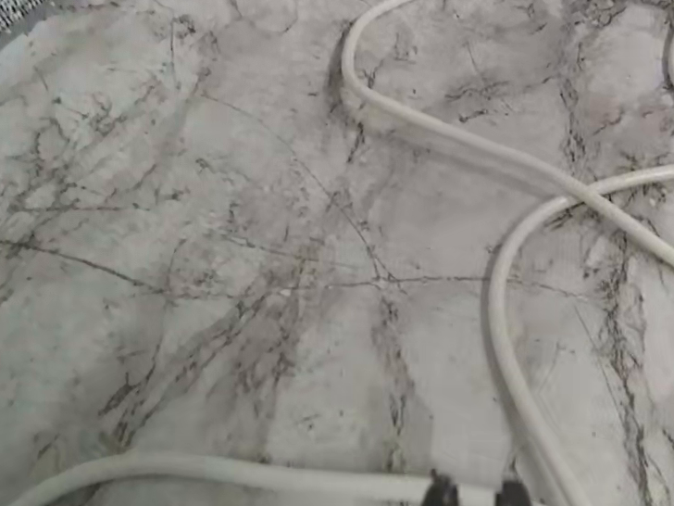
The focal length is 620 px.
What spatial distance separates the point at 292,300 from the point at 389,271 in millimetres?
43

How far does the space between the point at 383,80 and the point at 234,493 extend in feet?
0.720

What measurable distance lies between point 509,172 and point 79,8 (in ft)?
0.939

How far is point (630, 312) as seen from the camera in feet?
0.862

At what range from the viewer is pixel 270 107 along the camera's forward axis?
0.351m

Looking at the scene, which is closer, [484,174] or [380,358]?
[380,358]

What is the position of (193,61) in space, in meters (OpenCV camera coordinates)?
(-0.080, -0.106, 0.376)

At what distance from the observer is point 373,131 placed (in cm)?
33.6

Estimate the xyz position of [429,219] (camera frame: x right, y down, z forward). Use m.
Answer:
(0.047, -0.016, 0.299)

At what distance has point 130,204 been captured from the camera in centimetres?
31.7

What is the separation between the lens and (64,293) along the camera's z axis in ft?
0.953

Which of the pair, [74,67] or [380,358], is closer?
[380,358]

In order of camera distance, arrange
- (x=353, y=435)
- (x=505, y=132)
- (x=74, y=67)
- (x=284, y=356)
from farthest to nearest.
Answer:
(x=74, y=67) > (x=505, y=132) > (x=284, y=356) > (x=353, y=435)

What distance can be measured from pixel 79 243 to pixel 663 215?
0.905ft

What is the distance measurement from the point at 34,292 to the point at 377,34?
22.6 cm

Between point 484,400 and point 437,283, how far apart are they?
0.054 meters

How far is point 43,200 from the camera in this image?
1.054 feet

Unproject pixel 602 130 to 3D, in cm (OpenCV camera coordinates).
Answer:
(15.2, -6.5, 32.7)

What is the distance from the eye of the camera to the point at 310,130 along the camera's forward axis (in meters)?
0.339

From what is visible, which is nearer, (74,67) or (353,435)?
(353,435)

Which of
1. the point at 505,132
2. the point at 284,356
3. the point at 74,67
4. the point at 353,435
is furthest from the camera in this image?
the point at 74,67

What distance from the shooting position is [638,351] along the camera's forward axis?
25.2 centimetres

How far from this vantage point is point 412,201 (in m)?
0.307
